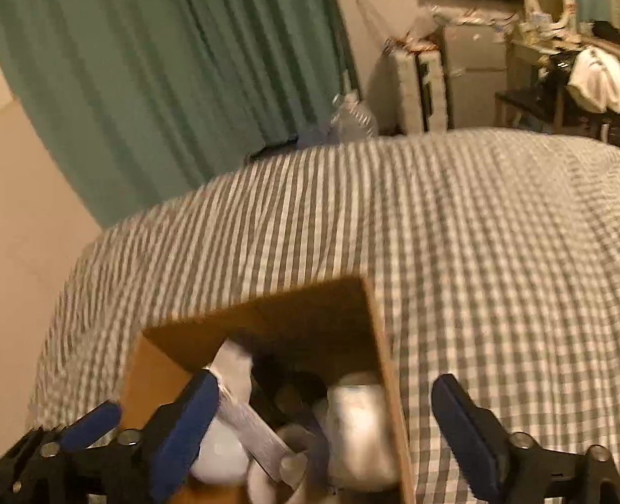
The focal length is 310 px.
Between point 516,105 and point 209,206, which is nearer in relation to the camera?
point 209,206

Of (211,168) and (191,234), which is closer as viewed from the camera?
(191,234)

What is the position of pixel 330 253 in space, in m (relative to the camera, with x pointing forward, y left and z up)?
(0.401, -0.026, -0.002)

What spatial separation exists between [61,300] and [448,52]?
2.005m

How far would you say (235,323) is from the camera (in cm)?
25.3

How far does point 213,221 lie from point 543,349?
0.523m

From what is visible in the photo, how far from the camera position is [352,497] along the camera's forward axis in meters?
0.184

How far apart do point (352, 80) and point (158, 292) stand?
2000mm

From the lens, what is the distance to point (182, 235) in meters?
0.532

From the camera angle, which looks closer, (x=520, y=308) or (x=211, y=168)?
(x=520, y=308)

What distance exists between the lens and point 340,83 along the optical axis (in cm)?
189.9

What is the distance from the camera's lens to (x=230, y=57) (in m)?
1.730

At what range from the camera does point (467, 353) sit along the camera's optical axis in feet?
0.825

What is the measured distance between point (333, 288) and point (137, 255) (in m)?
0.477

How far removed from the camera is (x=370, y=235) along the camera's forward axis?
39.5cm

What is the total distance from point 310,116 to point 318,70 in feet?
1.156

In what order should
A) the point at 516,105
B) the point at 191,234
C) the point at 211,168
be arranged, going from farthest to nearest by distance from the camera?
the point at 211,168 > the point at 516,105 > the point at 191,234

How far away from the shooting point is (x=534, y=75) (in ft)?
4.156

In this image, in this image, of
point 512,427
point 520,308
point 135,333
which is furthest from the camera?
point 135,333

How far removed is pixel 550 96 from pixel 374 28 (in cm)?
117.6

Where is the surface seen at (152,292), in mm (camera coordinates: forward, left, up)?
(448, 253, -58)

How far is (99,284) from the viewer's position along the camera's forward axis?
21.08 inches

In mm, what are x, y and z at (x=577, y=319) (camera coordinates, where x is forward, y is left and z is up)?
(235, -289, -61)
